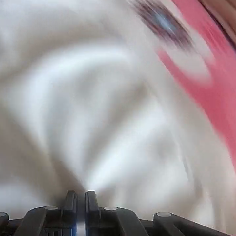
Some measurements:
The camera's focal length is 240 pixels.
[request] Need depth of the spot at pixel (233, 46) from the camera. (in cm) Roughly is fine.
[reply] 58 cm, roughly.
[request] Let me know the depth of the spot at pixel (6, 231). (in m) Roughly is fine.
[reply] Depth: 0.07 m.
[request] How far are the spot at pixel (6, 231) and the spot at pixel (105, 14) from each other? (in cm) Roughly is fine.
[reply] Around 26 cm.
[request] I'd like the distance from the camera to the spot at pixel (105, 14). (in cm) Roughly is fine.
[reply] 28 cm.
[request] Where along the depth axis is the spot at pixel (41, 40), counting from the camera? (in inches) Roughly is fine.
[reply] 8 in or so.
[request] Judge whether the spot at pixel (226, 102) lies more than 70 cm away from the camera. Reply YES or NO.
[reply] NO.
